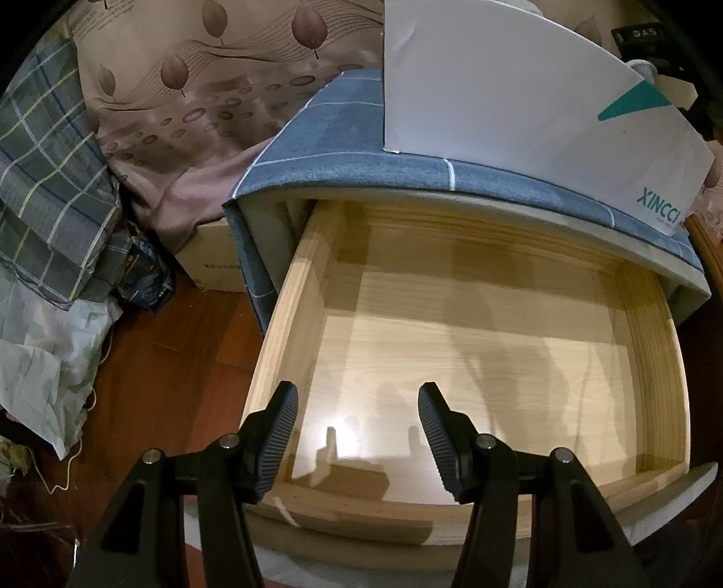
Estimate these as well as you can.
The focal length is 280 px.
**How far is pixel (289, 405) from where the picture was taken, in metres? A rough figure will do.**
0.11 metres

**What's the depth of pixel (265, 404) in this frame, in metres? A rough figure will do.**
0.15 metres

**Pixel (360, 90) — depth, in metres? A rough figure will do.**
0.24 metres

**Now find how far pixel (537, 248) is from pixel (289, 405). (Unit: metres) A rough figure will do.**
0.32 metres

